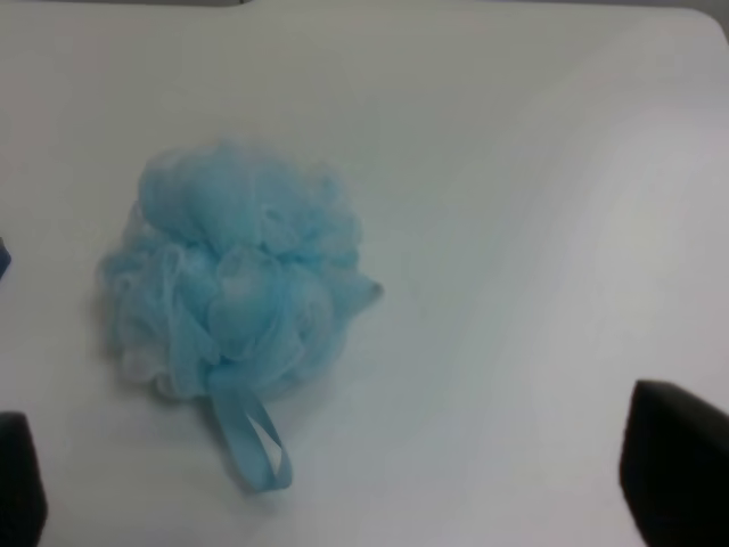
the spot at (514, 382) camera depth = 38.7 cm
camera range gap the spot at (365, 107) over the spot at (201, 277) = 18.2 cm
more distant: the spot at (227, 486) or the spot at (22, 91) = the spot at (22, 91)
camera range to the spot at (493, 169) = 47.7 cm
